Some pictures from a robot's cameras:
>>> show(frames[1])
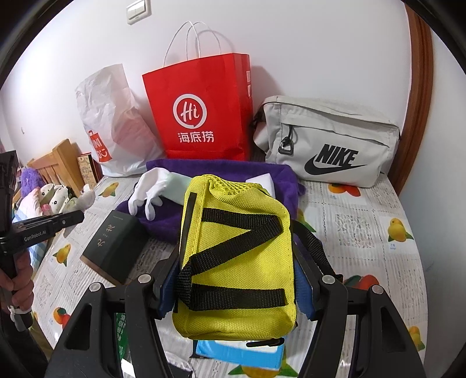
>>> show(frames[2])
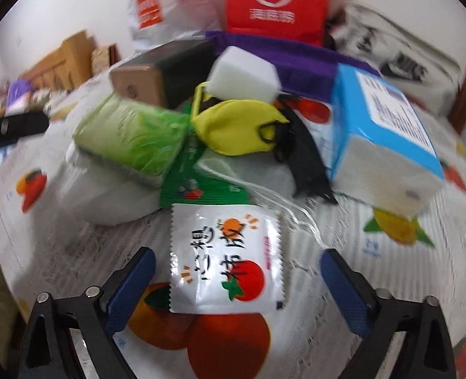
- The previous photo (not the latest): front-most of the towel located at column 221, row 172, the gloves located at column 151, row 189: The gloves
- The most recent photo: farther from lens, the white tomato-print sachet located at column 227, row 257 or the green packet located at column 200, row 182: The green packet
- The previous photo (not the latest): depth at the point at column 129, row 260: 0.253 meters
